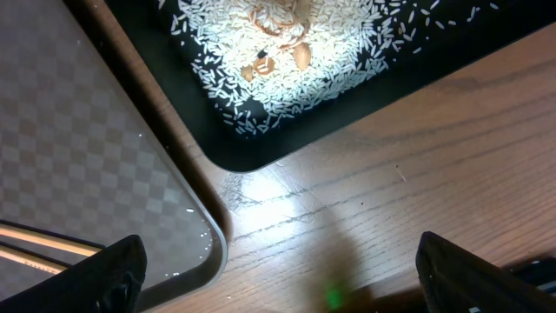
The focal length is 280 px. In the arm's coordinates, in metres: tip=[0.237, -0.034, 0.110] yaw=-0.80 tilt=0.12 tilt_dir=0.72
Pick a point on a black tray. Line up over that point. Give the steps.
Black tray: at (473, 39)
Where the gripper would land: (275, 151)
Offset right in the image ~ 0.123 m
Offset up in the image ~ 0.079 m
Image right, in the arm's axes = (cos(yaw), sin(yaw)) = (cos(-0.80), sin(-0.80)) = (0.697, -0.717)
Image up, in the arm's axes = (-sin(yaw), cos(yaw)) = (0.717, 0.697)
Move = offset right * image right + offset up * image up = 0.123 * (0.697, -0.717) + 0.079 * (0.717, 0.697) = (0.142, -0.033) m
New position = tip + move = (0.237, -0.034) + (0.142, -0.033) = (0.379, -0.067) m
Distance to move = sqrt(0.142**2 + (-0.033)**2) = 0.146 m
Lined up before moving (within 0.02 m)? 0.146 >= 0.02, so no
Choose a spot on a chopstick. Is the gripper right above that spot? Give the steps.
Chopstick: at (16, 233)
Where the gripper would land: (275, 151)
Offset right in the image ~ -0.220 m
Offset up in the image ~ -0.074 m
Image right, in the arm's axes = (cos(yaw), sin(yaw)) = (cos(-0.80), sin(-0.80)) = (0.697, -0.717)
Image up, in the arm's axes = (-sin(yaw), cos(yaw)) = (0.717, 0.697)
Move = offset right * image right + offset up * image up = -0.220 * (0.697, -0.717) + (-0.074) * (0.717, 0.697) = (-0.206, 0.106) m
New position = tip + move = (0.237, -0.034) + (-0.206, 0.106) = (0.031, 0.072) m
Distance to move = sqrt((-0.206)**2 + 0.106**2) = 0.232 m
Lined up (within 0.02 m)? 0.232 >= 0.02, so no
